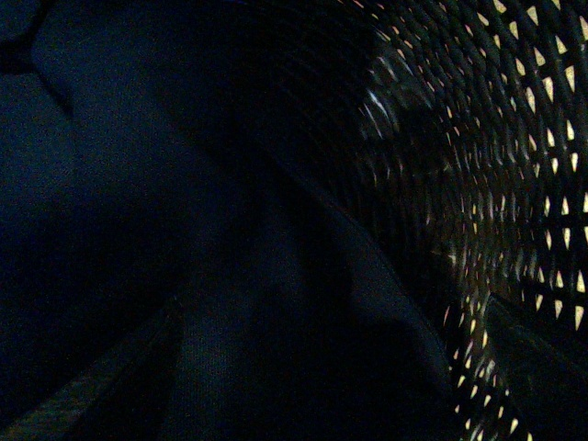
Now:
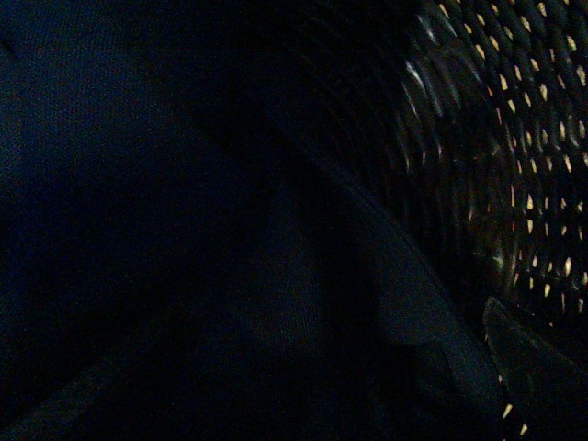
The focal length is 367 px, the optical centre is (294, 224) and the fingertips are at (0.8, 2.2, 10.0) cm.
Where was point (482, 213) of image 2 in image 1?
[438, 219]
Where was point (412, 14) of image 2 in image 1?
[376, 57]
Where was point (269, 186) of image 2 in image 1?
[261, 194]
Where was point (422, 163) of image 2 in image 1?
[387, 178]
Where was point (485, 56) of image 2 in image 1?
[435, 91]
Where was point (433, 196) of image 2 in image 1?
[397, 205]
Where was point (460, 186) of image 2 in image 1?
[419, 196]
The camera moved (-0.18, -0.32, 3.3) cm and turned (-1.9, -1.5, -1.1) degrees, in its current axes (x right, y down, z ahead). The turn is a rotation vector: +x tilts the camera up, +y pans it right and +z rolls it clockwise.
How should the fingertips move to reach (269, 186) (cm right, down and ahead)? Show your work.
Same point in image 1: (261, 194)
Lens distortion: small
Without the rotation = (261, 194) rotated by (1.9, 1.5, 1.1) degrees = (271, 181)
Shift in y = 181 - 186 = -5 px, too small to triangulate
Depth ~ 10.9 cm
Right of the camera = (x - centre x) * depth / focal length = (269 - 294) * 10.9 / 367 = -0.7 cm
Down from the camera = (y - centre y) * depth / focal length = (186 - 224) * 10.9 / 367 = -1.1 cm
From the fingertips = (right, down, depth) - fingertips = (-0.7, -1.1, 10.9) - (0.8, 2.2, 10.0) = (-1.5, -3.3, 0.9) cm
Between the fingers? no
